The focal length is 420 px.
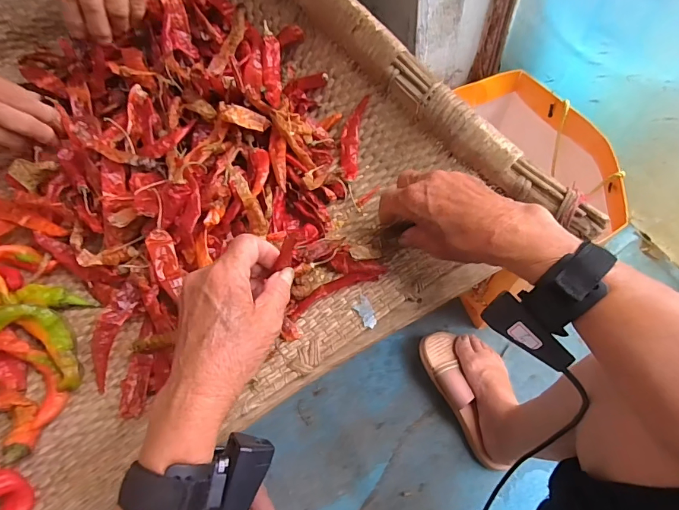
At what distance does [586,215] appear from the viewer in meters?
0.358

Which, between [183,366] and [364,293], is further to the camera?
[364,293]

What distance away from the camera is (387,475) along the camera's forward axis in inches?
26.48

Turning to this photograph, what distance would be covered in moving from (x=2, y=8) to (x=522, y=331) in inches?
25.78

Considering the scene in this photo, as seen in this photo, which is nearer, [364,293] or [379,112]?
[364,293]

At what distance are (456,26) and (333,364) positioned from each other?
693 millimetres

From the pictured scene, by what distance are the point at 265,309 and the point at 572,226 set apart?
27.7cm

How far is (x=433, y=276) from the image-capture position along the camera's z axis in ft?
1.253

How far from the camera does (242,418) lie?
1.138 feet

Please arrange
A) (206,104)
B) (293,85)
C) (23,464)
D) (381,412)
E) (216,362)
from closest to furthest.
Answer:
(216,362)
(23,464)
(206,104)
(293,85)
(381,412)

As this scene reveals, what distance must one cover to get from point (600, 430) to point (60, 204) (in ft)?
1.737

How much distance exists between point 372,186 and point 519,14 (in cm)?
58.8

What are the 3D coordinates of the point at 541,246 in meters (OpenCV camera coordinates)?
(0.139, -0.005, 0.275)

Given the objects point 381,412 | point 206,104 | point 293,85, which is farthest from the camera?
point 381,412

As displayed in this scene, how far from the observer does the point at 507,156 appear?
38.3 centimetres

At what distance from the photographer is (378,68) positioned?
437mm

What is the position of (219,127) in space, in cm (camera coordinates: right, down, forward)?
(-11.3, -12.1, 43.8)

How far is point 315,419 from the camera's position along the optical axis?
725 millimetres

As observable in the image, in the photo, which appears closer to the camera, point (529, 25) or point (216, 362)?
point (216, 362)

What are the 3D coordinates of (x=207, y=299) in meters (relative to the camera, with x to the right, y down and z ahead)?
(-0.084, 0.030, 0.283)

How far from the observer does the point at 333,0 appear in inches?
17.60

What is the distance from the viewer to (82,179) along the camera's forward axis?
1.456 feet

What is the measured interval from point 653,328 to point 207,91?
43.6 centimetres
